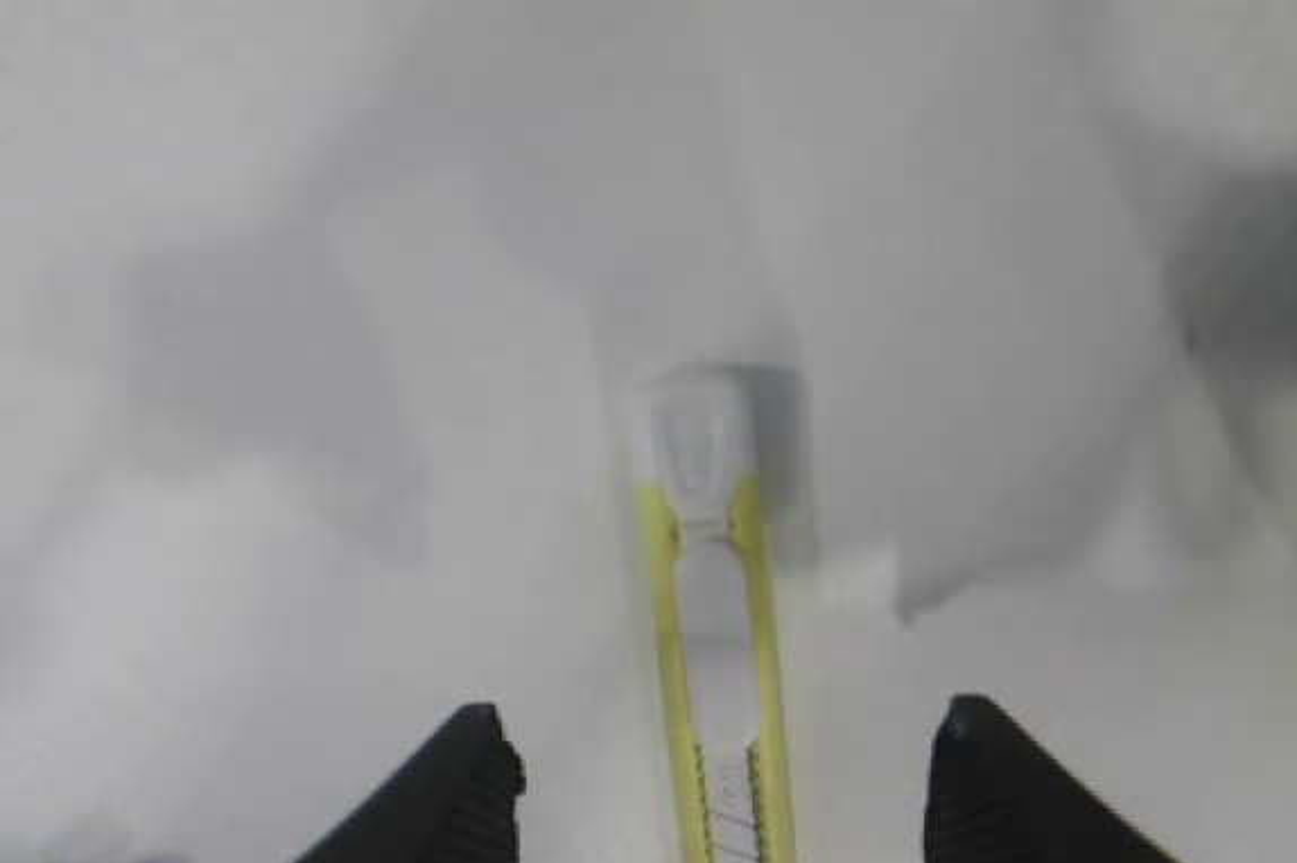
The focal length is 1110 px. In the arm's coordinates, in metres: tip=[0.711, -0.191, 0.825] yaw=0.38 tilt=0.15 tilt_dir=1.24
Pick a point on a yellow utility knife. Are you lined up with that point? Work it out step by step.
Yellow utility knife: at (724, 748)
Where the gripper would land: (702, 665)
Offset right in the picture: about 0.003 m
Offset up in the picture: about -0.012 m
Picture right, in the arm's axes = (cos(yaw), sin(yaw)) = (cos(0.38), sin(0.38)) = (0.929, 0.371)
Picture up, in the arm's axes = (-sin(yaw), cos(yaw)) = (-0.371, 0.929)
Move = offset right * picture right + offset up * picture up = 0.003 * (0.929, 0.371) + (-0.012) * (-0.371, 0.929) = (0.007, -0.010) m
Goal = tip + move = (0.711, -0.191) + (0.007, -0.010) = (0.718, -0.201) m
Distance to move = sqrt(0.007^2 + (-0.010)^2) = 0.012 m
Lined up (within 0.02 m)? 0.012 < 0.02, so yes
